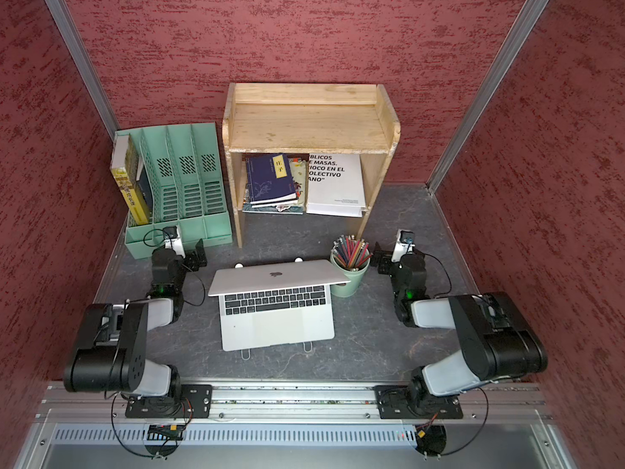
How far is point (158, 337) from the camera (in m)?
0.856
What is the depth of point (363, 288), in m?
0.951
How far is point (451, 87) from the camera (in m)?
0.960
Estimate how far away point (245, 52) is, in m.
0.867
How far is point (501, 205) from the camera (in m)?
0.905
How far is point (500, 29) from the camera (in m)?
0.834
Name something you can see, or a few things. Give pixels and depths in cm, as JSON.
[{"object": "green pencil cup", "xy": [341, 290], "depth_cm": 91.6}, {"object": "wooden shelf", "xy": [258, 118], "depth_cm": 79.0}, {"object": "coloured pencils bunch", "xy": [353, 253], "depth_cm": 87.8}, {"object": "silver folding laptop stand", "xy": [245, 354], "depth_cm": 81.5}, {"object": "white book with black text", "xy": [335, 182], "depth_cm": 88.5}, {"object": "green file organizer", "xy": [183, 165], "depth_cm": 117.3}]
